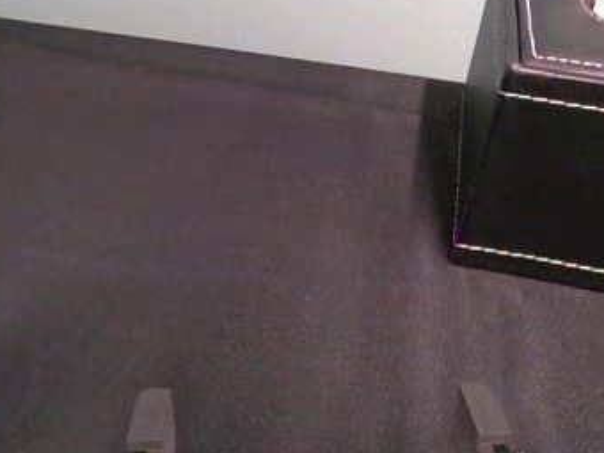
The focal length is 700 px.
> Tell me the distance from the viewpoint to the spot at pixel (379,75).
40.8 cm
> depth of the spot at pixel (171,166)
33.5 cm
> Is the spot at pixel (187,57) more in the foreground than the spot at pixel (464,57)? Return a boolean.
true
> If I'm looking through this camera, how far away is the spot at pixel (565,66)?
23.8 cm
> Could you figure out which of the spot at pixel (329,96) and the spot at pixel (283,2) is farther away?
the spot at pixel (283,2)
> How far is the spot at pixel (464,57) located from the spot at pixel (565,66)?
45.6 cm
